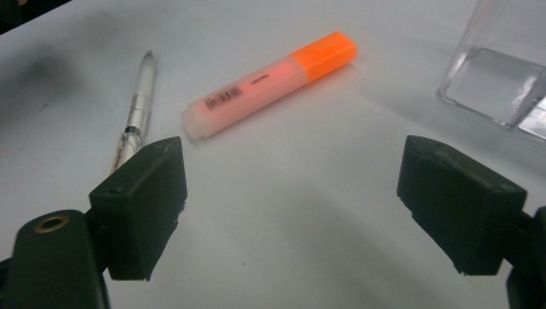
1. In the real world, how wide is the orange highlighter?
The orange highlighter measures 2 centimeters across.
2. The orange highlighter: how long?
A ruler laid along the orange highlighter would read about 12 centimeters.
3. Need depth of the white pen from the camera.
In this image, the depth of the white pen is roughly 17 centimeters.
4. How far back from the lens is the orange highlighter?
The orange highlighter appears at a camera distance of 17 centimeters.
